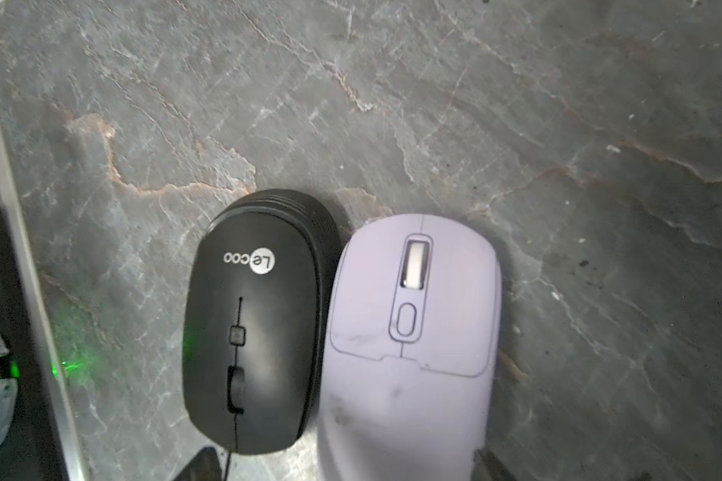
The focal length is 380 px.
> Would the claim 'the black mouse near <259, 321> sits to the left of the loose mouse near <410, 375> from the camera's view' be accurate?
yes
> Looking at a see-through print of this image from behind, is the loose mouse near <410, 375> to the right or left of the black mouse near <259, 321>?
left
